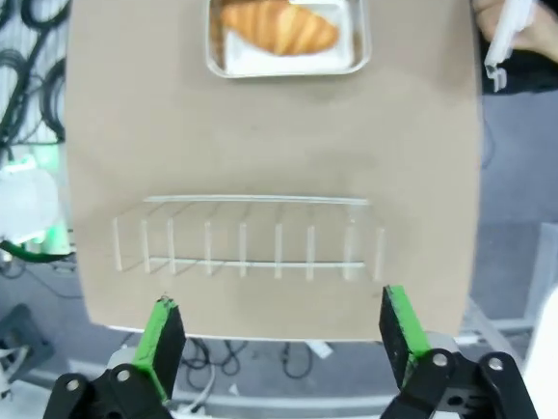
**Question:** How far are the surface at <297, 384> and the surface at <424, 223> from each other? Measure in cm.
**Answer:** Straight line: 134.4 cm.

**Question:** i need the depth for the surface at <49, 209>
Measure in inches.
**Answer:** Estimated at 23.4 in.

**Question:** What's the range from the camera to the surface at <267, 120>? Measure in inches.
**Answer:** About 17.2 in from the camera.

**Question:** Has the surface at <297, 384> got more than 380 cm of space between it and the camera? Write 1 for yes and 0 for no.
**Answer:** 0

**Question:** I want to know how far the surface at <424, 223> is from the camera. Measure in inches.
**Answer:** The surface at <424, 223> sits about 17.6 in away.

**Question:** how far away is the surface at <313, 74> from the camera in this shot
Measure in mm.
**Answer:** 423 mm, roughly.

